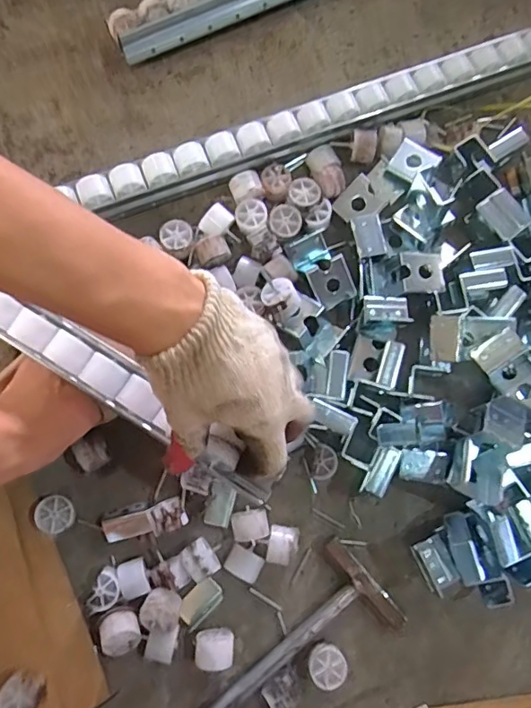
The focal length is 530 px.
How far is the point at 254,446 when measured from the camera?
351mm

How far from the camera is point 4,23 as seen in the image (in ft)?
1.99

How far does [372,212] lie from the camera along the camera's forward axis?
1.865 ft

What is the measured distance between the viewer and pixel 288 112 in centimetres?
57.1

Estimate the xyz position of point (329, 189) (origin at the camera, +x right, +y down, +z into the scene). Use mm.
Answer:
(70, -179, 572)

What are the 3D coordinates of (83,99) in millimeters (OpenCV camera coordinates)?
(-212, -297, 615)

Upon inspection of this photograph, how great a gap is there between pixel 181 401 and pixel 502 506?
1.181 feet

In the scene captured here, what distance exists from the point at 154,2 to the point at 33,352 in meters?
0.42

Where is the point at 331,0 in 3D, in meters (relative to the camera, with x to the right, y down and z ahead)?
(0.080, -0.431, 0.642)

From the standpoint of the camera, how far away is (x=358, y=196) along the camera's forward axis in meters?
0.57

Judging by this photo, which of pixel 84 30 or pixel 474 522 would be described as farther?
pixel 84 30

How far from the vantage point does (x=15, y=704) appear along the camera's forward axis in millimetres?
449

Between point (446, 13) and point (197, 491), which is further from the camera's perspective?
point (446, 13)

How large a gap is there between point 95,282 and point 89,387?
165 mm

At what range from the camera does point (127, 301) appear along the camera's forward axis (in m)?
0.28

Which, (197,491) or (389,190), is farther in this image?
(389,190)

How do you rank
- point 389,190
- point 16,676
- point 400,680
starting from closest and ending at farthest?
point 16,676 → point 400,680 → point 389,190

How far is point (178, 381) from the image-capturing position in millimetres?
315

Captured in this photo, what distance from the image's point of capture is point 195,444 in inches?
14.64

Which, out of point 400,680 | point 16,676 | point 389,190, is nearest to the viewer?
point 16,676

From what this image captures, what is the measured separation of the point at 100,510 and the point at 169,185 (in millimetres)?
342

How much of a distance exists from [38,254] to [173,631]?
0.38 meters

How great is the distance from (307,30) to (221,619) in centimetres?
66.8
